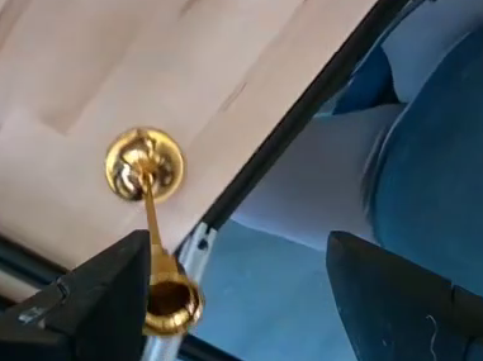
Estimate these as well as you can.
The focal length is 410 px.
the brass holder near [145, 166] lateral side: left
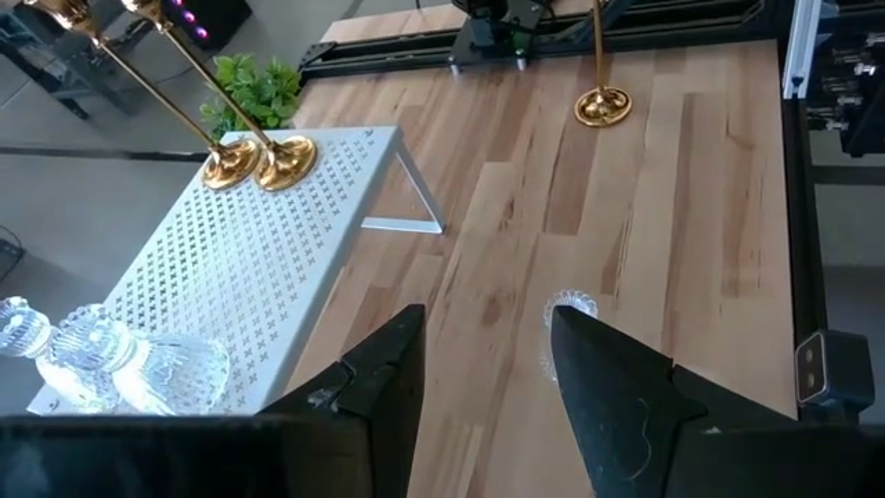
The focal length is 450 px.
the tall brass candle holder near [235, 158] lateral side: left
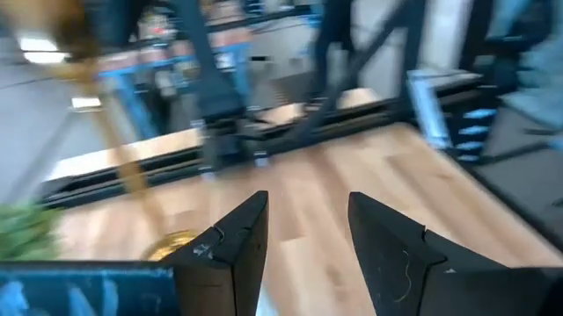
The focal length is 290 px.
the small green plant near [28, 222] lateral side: left
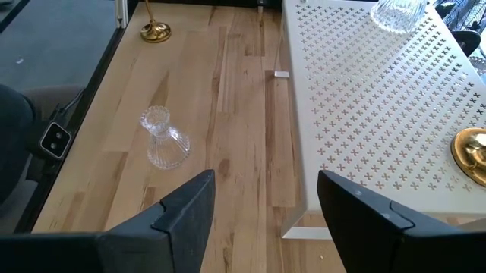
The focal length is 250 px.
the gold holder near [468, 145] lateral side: right
